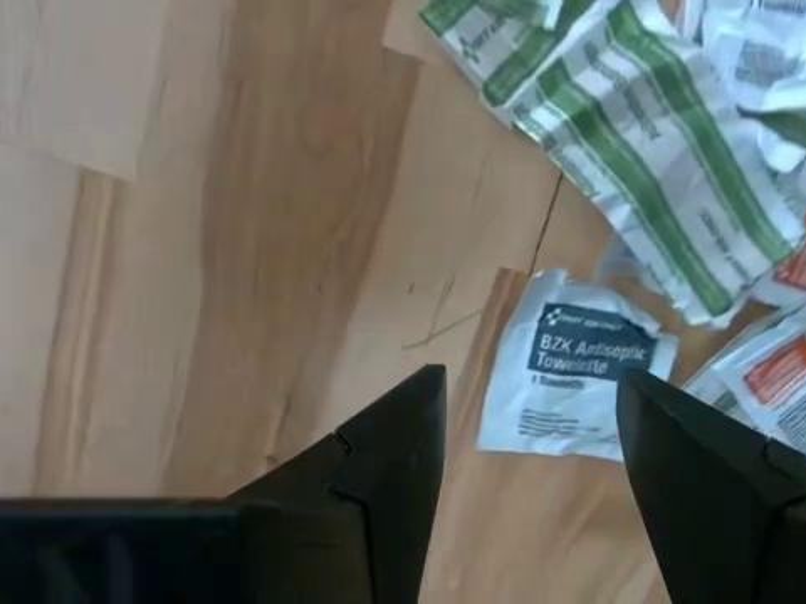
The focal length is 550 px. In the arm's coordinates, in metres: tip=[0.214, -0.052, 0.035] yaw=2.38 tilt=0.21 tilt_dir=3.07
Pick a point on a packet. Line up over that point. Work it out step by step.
Packet: at (580, 336)
Where the gripper would land: (501, 348)
Gap right in the picture ≈ 0.021 m
Gap up in the picture ≈ 0.002 m
Picture right, in the arm's axes = (cos(yaw), sin(yaw)) = (cos(2.38), sin(2.38)) = (-0.724, 0.690)
Picture up, in the arm's axes = (-sin(yaw), cos(yaw)) = (-0.690, -0.724)
Move = gap right × picture right + gap up × picture up = 0.021 × (-0.724, 0.690) + 0.002 × (-0.690, -0.724) = (-0.017, 0.013) m
Goal = tip + move = (0.214, -0.052) + (-0.017, 0.013) = (0.197, -0.039) m
Distance to move = √((-0.017)² + 0.013²) = 0.021 m
Lined up before the move (within 0.02 m)? 0.021 ≥ 0.02, so no
